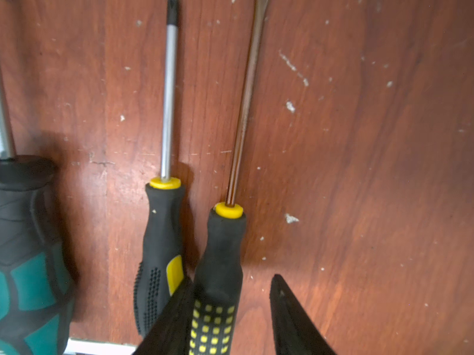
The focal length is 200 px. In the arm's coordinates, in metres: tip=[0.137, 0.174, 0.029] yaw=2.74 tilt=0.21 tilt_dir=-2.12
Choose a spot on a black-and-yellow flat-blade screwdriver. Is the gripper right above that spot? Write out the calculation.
Black-and-yellow flat-blade screwdriver: pixel (219, 269)
Spot straight below the gripper: (237, 286)
Offset right in the picture ≈ -0.009 m
Offset up in the picture ≈ 0.008 m
Picture right, in the arm's axes = (cos(yaw), sin(yaw)) = (cos(2.74), sin(2.74)) = (-0.920, 0.391)
Picture up, in the arm's axes = (-sin(yaw), cos(yaw)) = (-0.391, -0.920)
Move = offset right × picture right + offset up × picture up = -0.009 × (-0.920, 0.391) + 0.008 × (-0.391, -0.920) = (0.005, -0.011) m
Goal = tip + move = (0.137, 0.174) + (0.005, -0.011) = (0.142, 0.163) m
Length of the move = √(0.005² + (-0.011)²) = 0.012 m
Lined up (within 0.02 m)? 0.012 < 0.02, so yes
